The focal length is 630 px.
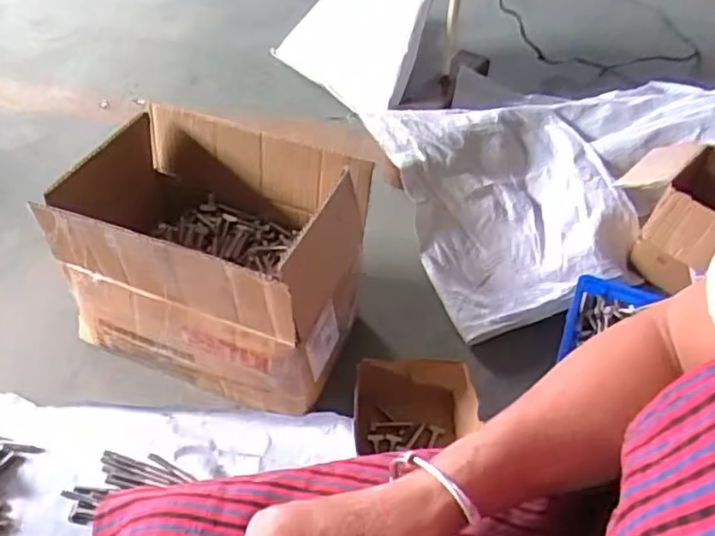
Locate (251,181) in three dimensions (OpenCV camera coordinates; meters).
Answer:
(-0.153, -0.125, 0.895)

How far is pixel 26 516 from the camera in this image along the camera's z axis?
2.365 feet

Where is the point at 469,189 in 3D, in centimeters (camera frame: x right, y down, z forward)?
(19.3, -13.6, 110.4)

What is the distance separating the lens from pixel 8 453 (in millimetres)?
770

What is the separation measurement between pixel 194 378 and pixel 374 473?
48.7 centimetres

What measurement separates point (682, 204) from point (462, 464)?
2.441 ft

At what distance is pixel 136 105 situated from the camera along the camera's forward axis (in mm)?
1379

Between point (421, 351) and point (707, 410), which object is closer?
point (707, 410)

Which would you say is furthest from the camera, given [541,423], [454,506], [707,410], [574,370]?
[574,370]

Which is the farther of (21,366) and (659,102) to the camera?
(659,102)

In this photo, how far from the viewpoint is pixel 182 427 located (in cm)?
80.6

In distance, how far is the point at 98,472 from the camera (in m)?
0.760

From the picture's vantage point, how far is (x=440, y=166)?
1.114 m

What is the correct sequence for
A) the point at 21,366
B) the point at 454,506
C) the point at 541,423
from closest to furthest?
1. the point at 454,506
2. the point at 541,423
3. the point at 21,366

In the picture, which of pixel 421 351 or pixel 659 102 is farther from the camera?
pixel 659 102

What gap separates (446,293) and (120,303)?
48.9 centimetres

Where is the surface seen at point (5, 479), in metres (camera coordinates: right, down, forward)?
(-0.431, 0.259, 0.746)

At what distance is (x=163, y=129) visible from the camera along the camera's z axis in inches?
34.36

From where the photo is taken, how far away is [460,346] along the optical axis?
930 millimetres

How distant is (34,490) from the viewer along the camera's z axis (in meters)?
0.744

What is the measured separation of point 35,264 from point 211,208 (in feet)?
0.998

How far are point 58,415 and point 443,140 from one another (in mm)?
780

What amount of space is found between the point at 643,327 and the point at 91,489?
0.652 metres
